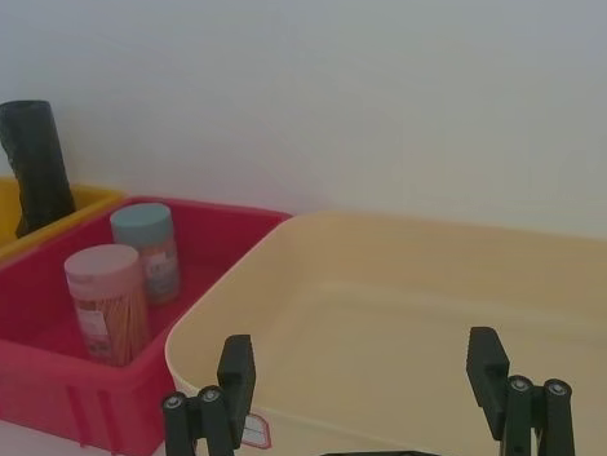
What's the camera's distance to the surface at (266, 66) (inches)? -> 17.1 in
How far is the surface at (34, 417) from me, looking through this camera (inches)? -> 12.7 in
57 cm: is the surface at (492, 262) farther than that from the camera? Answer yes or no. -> No
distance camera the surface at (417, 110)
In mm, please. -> 401 mm
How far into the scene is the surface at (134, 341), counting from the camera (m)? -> 0.377 m
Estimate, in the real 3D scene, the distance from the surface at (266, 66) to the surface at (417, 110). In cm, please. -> 13.3 cm
